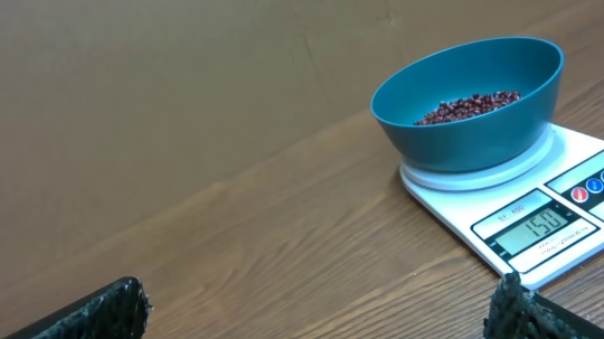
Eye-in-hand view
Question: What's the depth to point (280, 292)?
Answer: 0.338 meters

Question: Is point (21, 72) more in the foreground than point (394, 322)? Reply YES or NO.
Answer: NO

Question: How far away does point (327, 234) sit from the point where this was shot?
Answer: 0.381 meters

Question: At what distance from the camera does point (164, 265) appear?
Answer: 0.459 meters

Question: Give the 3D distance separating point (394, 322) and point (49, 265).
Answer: 0.596 meters

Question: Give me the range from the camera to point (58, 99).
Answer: 0.523 meters

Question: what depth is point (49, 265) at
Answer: 0.614 meters

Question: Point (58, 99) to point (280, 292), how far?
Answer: 0.425 meters

